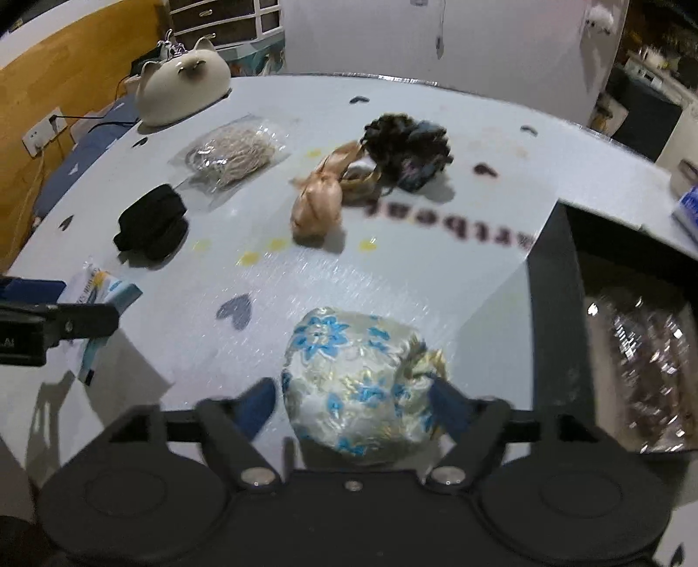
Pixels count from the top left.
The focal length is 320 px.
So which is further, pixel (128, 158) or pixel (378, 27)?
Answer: pixel (378, 27)
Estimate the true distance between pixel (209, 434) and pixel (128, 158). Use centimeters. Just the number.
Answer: 50.3
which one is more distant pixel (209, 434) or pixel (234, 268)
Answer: pixel (234, 268)
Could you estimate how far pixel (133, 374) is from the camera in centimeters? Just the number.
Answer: 20.2
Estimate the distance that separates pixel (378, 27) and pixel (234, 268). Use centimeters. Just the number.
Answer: 107.4
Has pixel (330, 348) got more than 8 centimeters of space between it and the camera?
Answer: yep
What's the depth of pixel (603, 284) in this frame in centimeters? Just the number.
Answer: 22.6
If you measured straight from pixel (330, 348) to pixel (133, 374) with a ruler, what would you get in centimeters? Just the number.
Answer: 17.9
